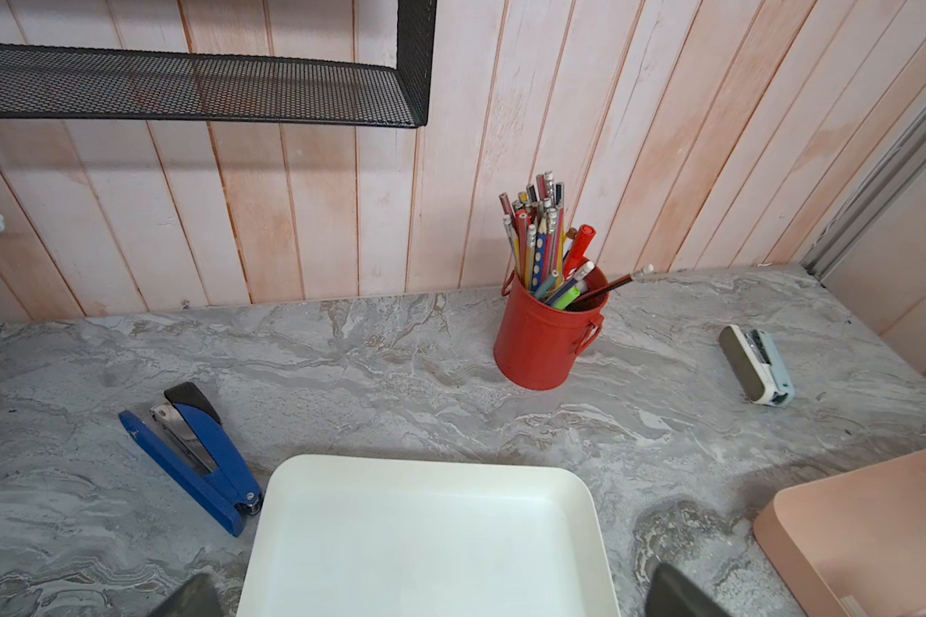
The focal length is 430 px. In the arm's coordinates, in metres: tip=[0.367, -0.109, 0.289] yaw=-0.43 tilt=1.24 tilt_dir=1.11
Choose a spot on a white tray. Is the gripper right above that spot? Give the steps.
White tray: pixel (428, 547)
Where the gripper would land: below the image
Error right in the image ≈ 0.020 m
Error up in the image ≈ 0.105 m
Image right, in the arm's axes = (cos(yaw), sin(yaw)) = (cos(-0.43), sin(-0.43)) = (0.909, -0.417)
Image up, in the arm's axes = (-sin(yaw), cos(yaw)) = (0.417, 0.909)
Move = error right × image right + error up × image up = 0.020 × (0.909, -0.417) + 0.105 × (0.417, 0.909) = (0.062, 0.087) m
Goal = tip + move = (0.367, -0.109) + (0.062, 0.087) = (0.429, -0.022) m
Length of the move = √(0.062² + 0.087²) = 0.107 m
Lined up (within 0.02 m)? 0.107 ≥ 0.02, so no
